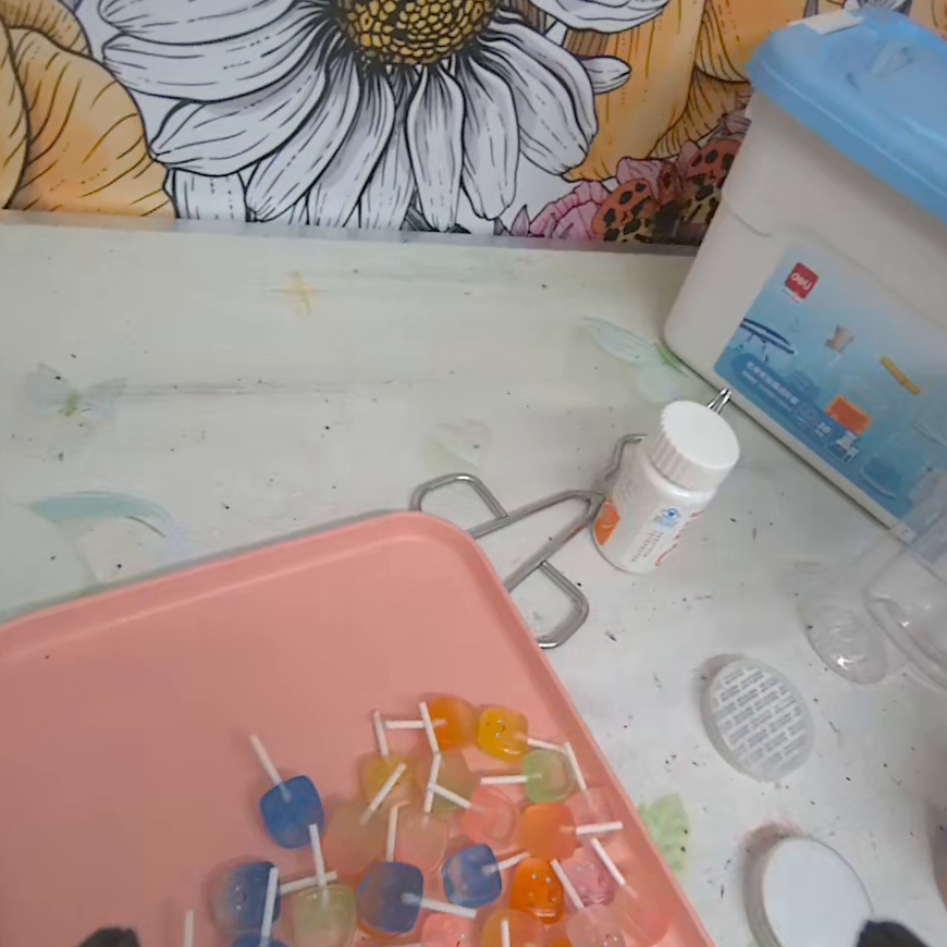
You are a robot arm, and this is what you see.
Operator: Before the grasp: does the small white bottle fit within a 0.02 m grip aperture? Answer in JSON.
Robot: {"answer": false}
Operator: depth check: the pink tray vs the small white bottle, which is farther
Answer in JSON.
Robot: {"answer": "small white bottle"}
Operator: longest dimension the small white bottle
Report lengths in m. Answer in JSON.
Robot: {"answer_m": 0.088}
